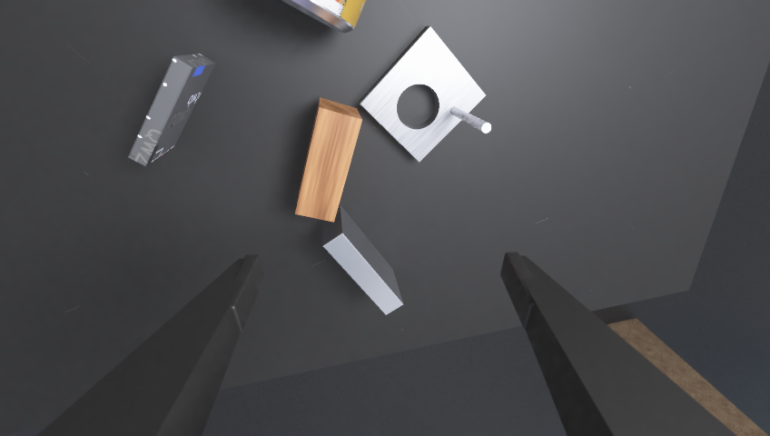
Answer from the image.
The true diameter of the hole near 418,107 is 33 mm.
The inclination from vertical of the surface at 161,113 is 90 deg.
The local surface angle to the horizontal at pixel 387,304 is 0 deg.
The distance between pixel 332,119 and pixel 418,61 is 77 mm.
